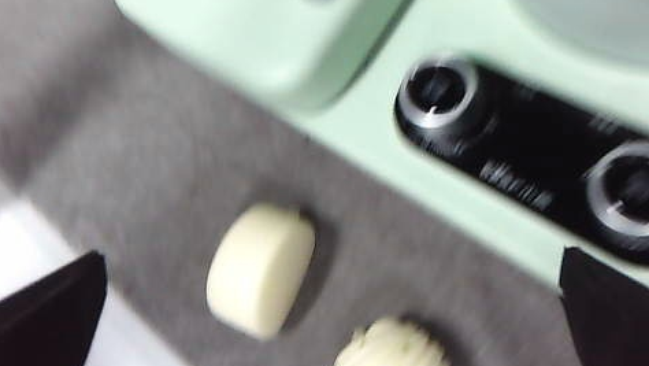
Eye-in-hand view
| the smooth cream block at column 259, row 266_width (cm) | 4.7 |
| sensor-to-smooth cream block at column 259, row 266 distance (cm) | 30.2 |
